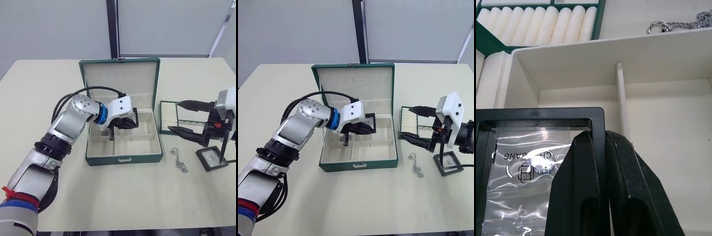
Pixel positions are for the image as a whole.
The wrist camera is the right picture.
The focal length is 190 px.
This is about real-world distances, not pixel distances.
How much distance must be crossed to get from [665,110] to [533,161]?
11.8 cm

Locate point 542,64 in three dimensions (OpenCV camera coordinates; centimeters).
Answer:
(-4.1, -4.2, 14.8)

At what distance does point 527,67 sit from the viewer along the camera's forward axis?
0.15m

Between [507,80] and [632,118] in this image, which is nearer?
[507,80]

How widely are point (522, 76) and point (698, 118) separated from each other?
14.4 cm

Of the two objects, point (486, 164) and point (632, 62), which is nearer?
point (486, 164)

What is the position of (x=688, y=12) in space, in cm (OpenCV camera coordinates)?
(10.0, -11.2, 21.0)

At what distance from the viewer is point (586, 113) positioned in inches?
3.65

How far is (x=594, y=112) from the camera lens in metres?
0.09

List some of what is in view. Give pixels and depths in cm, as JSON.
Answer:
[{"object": "display case", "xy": [534, 161], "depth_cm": 9.4}]

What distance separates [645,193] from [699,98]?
13.5 cm

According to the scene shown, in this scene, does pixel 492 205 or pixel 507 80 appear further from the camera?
pixel 507 80

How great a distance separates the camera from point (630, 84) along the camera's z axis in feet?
0.57

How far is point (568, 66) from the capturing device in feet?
0.50

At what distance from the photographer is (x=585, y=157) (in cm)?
7.3

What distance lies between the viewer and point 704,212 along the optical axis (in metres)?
0.13

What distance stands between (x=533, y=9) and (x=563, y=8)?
38 mm

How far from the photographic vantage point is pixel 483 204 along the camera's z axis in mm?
87
